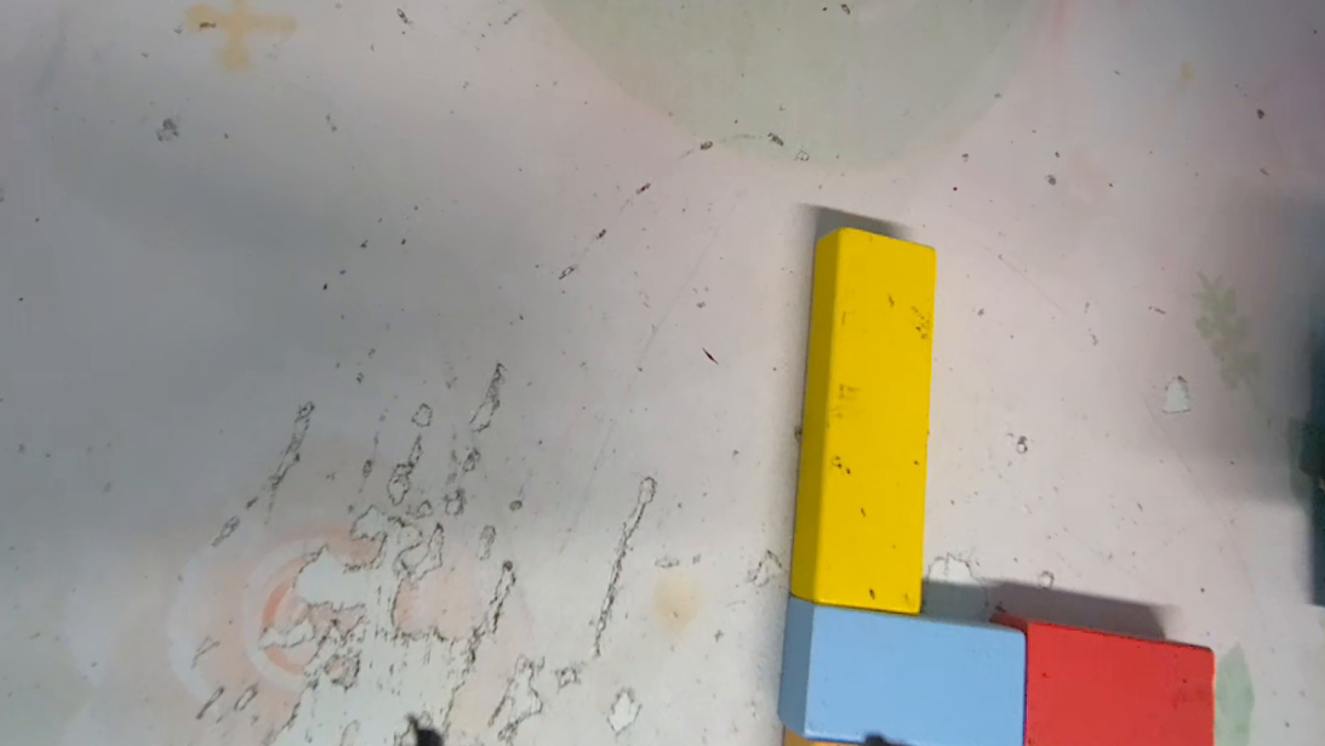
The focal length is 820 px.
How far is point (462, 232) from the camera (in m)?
0.20
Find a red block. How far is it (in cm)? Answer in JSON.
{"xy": [1121, 696], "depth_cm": 21.3}
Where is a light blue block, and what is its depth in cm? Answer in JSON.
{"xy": [919, 682], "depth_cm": 20.0}
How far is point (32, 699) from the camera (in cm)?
16.6
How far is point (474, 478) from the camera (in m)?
0.20
